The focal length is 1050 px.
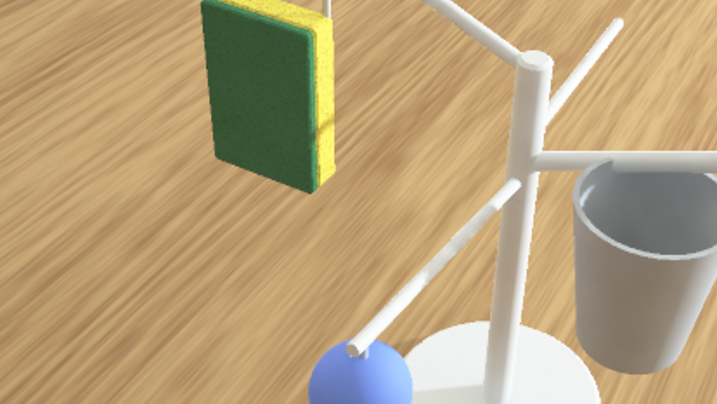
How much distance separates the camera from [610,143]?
0.871 meters

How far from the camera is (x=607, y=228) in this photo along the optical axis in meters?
0.515

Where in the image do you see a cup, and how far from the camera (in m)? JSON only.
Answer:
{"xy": [643, 288], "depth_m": 0.456}

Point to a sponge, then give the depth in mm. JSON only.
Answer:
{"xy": [271, 87], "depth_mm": 568}

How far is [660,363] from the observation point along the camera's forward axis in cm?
49.7

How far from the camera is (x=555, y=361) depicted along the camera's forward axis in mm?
662

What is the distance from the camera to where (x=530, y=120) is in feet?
1.658

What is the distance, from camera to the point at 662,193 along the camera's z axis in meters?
0.505

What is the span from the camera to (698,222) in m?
0.496

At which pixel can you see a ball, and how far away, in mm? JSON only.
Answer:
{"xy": [361, 392], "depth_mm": 423}

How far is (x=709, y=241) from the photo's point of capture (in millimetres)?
490
